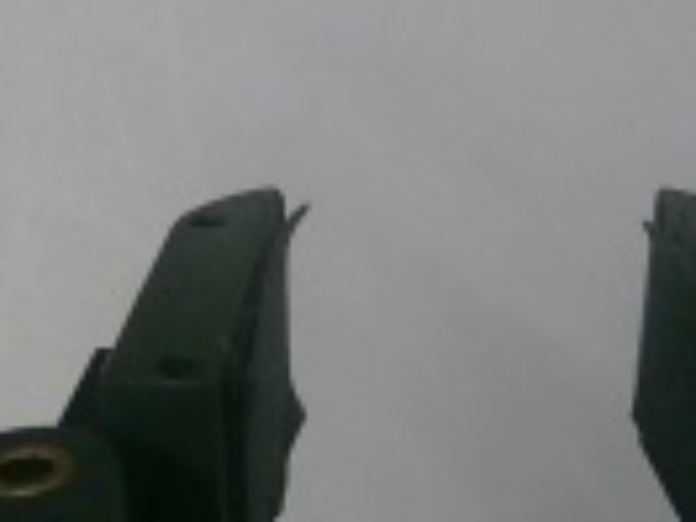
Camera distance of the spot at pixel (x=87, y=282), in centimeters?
20.2 cm
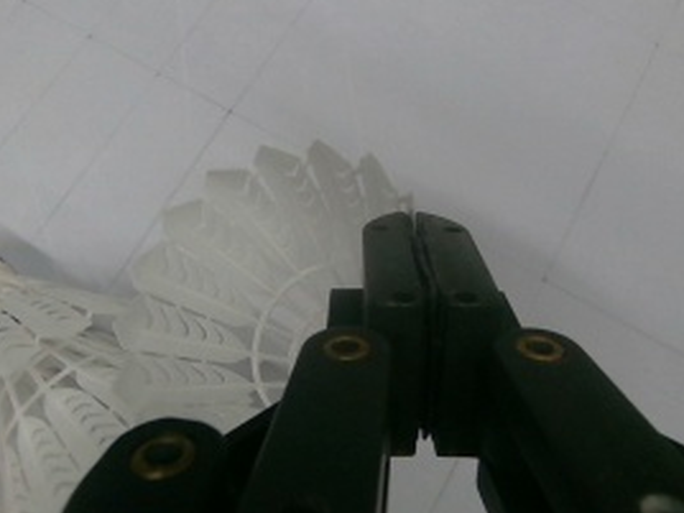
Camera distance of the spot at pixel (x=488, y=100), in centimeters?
19.2 cm
